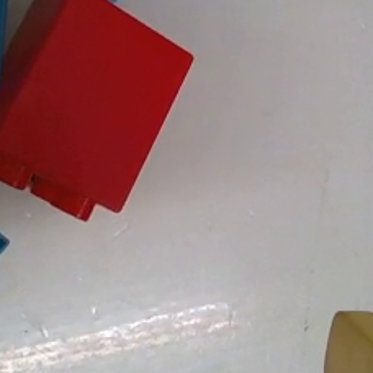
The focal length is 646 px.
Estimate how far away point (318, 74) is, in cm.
19.4
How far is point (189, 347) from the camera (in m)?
0.180
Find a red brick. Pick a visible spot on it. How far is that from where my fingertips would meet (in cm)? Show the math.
Where the fingertips would meet: pixel (124, 346), depth ≈ 9.4 cm
Red brick: pixel (82, 100), depth ≈ 13.2 cm
Forward = object depth - fingertip depth = 13.2 - 9.4 = 3.8 cm
Right of the fingertips ≈ -0.8 cm
Down from the fingertips ≈ -3.6 cm
Total distance = sqrt(forward^2 + right^2 + down^2) = sqrt(3.8^2 + (-0.8)^2 + (-3.6)^2) = 5.3 cm
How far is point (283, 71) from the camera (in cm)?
18.9
